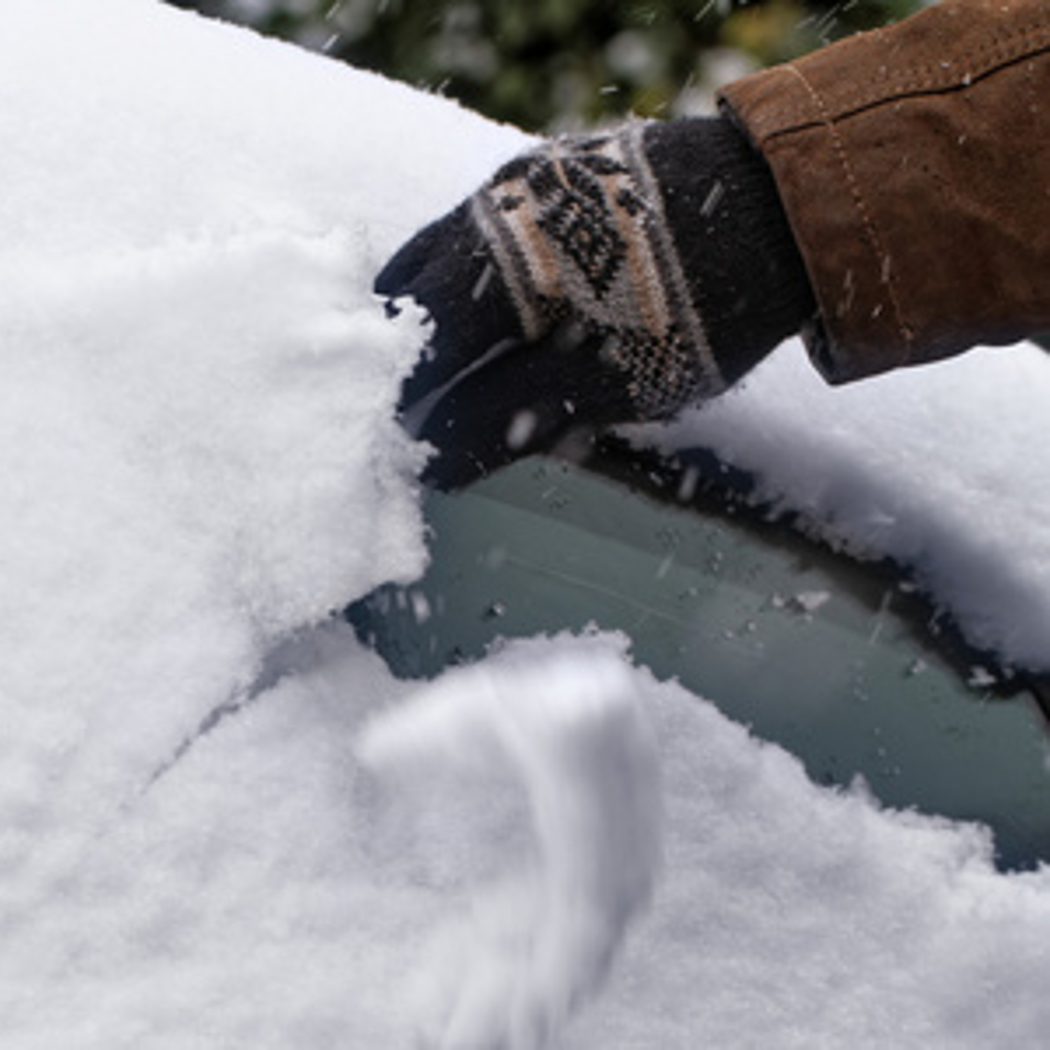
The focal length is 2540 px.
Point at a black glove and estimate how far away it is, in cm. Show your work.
Pixel: (593, 292)
Endpoints: (400, 404), (775, 194)
Size in pixels = sqrt((775 - 400)^2 + (404 - 194)^2) = 430 px
Real size ≈ 15.0 cm
Distance = focal length * real size / size in pixels = 2540 * 15.0 / 430 = 88.6 cm
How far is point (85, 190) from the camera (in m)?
0.878
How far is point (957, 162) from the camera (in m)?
0.877
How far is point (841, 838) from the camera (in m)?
0.845
